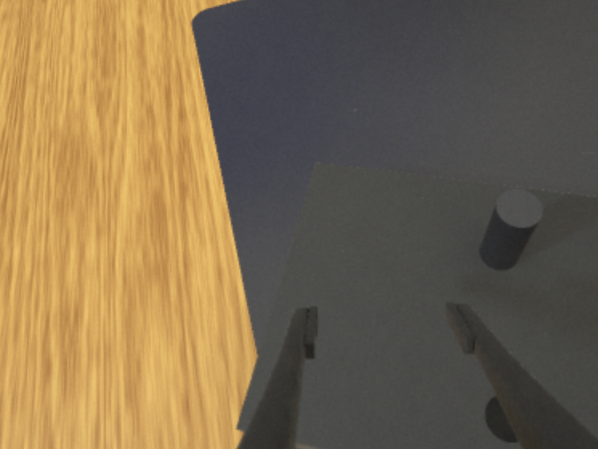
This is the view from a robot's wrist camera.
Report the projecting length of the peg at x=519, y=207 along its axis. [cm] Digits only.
3.7
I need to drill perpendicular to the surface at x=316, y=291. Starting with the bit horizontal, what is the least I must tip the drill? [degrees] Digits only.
90
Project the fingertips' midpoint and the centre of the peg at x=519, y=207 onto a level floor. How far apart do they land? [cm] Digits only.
6.6
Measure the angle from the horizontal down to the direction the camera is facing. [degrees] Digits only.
59
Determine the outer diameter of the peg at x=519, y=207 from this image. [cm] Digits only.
1.6
